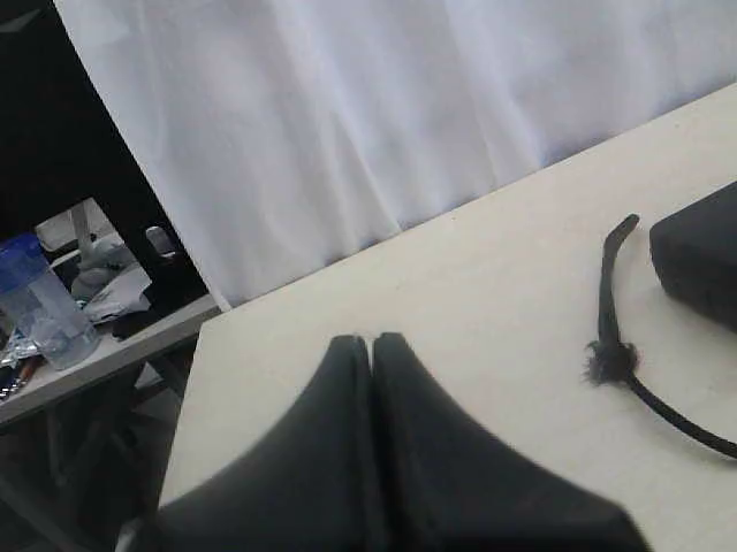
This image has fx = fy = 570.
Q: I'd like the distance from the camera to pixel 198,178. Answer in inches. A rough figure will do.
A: 24 in
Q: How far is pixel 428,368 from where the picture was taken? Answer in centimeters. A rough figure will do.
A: 45 cm
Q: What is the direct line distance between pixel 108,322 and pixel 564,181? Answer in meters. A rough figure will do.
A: 0.65 m
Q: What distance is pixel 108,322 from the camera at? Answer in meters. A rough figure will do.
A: 0.83 m
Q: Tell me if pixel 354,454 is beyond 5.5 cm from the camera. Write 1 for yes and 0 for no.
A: 1
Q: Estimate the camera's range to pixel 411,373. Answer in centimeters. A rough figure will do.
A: 10 cm
